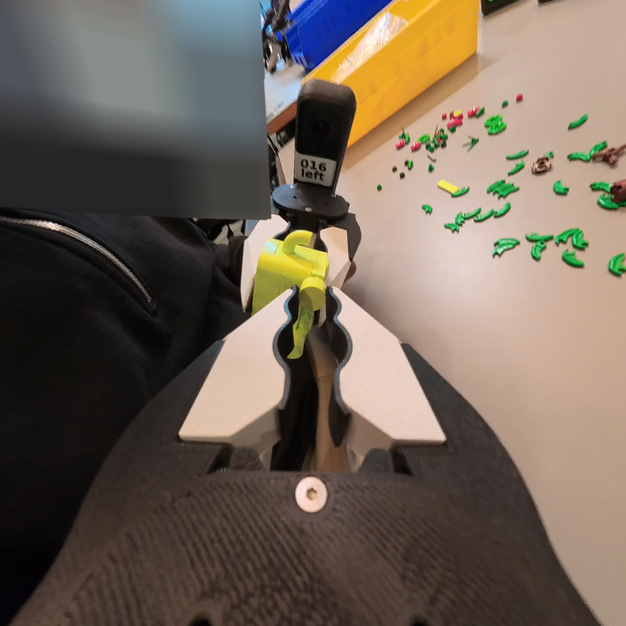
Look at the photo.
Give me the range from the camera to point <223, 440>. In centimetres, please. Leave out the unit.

6.3

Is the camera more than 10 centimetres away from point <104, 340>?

yes

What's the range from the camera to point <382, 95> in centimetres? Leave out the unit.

47.2

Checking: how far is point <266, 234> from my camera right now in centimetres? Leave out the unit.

20.8

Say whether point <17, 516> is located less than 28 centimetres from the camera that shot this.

yes

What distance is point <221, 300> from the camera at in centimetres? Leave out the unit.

32.2

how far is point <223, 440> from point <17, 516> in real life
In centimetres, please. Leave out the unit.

15.7

